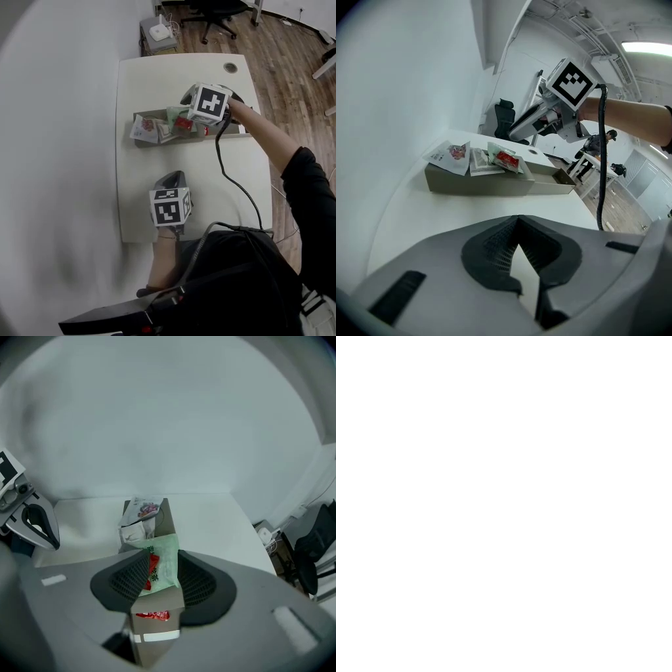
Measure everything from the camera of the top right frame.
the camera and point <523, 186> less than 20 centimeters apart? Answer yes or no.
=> No.
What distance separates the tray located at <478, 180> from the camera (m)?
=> 0.211 meters.
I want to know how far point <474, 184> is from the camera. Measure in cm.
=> 21.5 centimeters.
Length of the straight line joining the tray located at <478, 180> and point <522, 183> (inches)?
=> 4.2 inches.
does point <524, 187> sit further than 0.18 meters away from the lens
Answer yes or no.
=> Yes.
